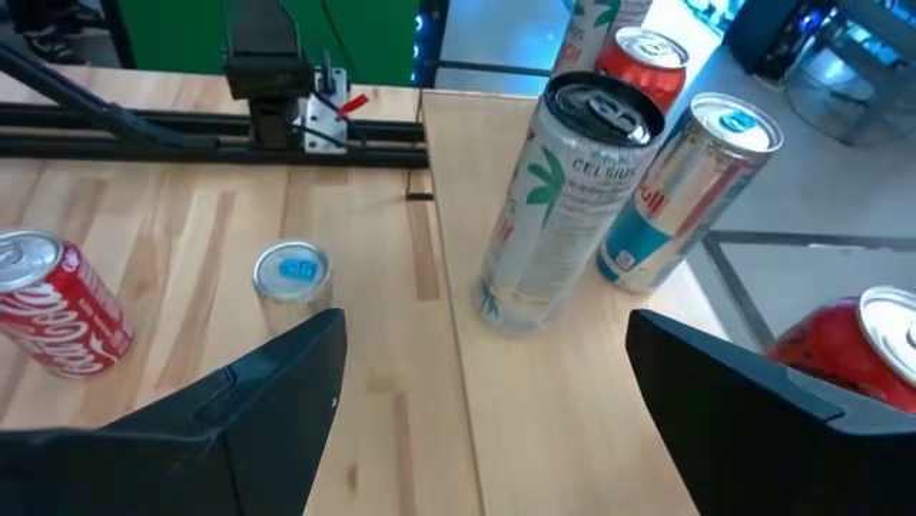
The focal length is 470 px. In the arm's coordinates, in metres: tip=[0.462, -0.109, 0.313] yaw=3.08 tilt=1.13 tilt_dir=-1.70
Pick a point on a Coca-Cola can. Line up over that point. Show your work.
Coca-Cola can: at (59, 310)
Spot straight below the gripper: below the image
Offset right in the image ~ -0.255 m
Offset up in the image ~ 0.127 m
Image right, in the arm's axes = (cos(yaw), sin(yaw)) = (cos(3.08), sin(3.08)) = (-0.998, 0.062)
Image up, in the arm's axes = (-sin(yaw), cos(yaw)) = (-0.062, -0.998)
Move = offset right * image right + offset up * image up = -0.255 * (-0.998, 0.062) + 0.127 * (-0.062, -0.998) = (0.247, -0.143) m
Goal = tip + move = (0.462, -0.109) + (0.247, -0.143) = (0.709, -0.252) m
Length of the move = sqrt(0.247**2 + (-0.143)**2) = 0.285 m
Lined up before moving (within 0.02 m)? 0.285 >= 0.02, so no
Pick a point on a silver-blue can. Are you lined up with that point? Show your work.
Silver-blue can: at (687, 187)
Spot straight below the gripper: below the image
Offset right in the image ~ 0.131 m
Offset up in the image ~ 0.152 m
Image right, in the arm's axes = (cos(yaw), sin(yaw)) = (cos(3.08), sin(3.08)) = (-0.998, 0.062)
Image up, in the arm's axes = (-sin(yaw), cos(yaw)) = (-0.062, -0.998)
Move = offset right * image right + offset up * image up = 0.131 * (-0.998, 0.062) + 0.152 * (-0.062, -0.998) = (-0.140, -0.144) m
Goal = tip + move = (0.462, -0.109) + (-0.140, -0.144) = (0.322, -0.253) m
Length of the move = sqrt((-0.140)**2 + (-0.144)**2) = 0.201 m
Lined up (within 0.02 m)? 0.201 >= 0.02, so no
